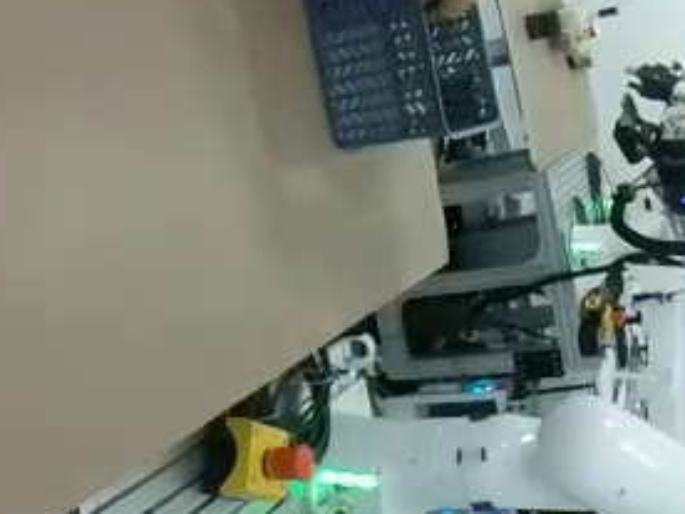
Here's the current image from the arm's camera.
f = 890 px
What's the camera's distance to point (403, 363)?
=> 3.15 m
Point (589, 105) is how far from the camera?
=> 3.44 m
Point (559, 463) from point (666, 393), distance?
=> 2.17 m
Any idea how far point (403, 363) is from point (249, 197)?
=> 2.43 m
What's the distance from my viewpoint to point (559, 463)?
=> 0.92 m
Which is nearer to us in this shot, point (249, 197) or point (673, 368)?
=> Point (249, 197)
